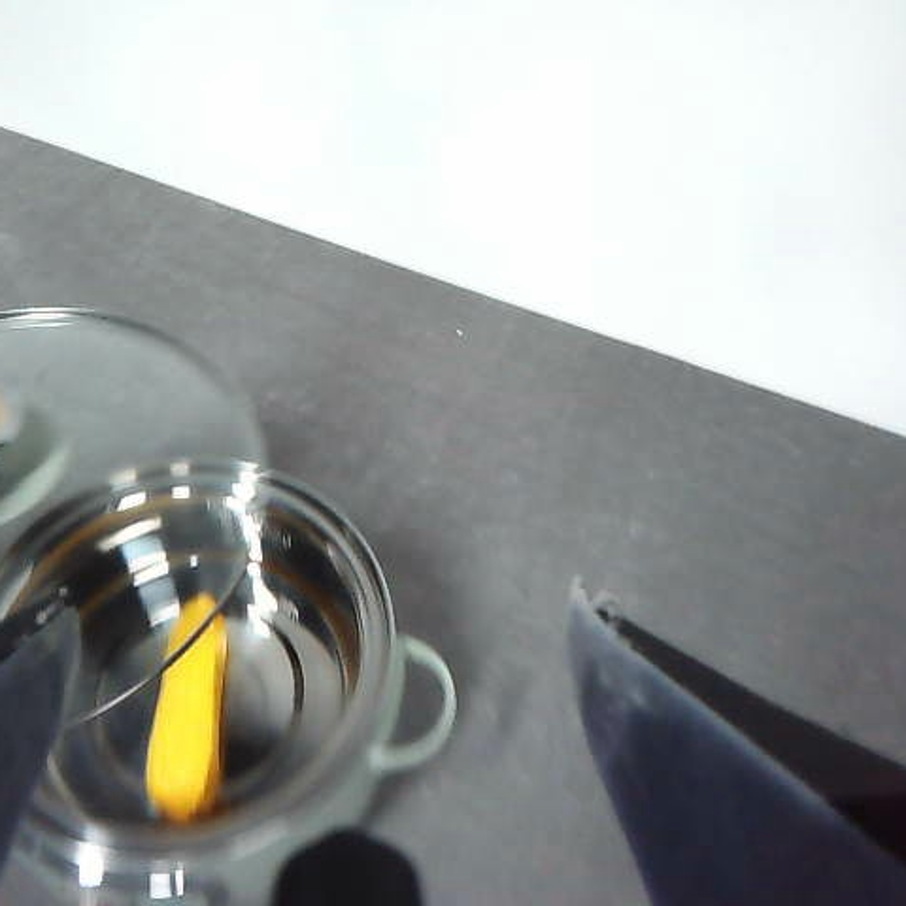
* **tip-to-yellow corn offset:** 8.3 cm to the left, 24.7 cm down, 26.5 cm forward
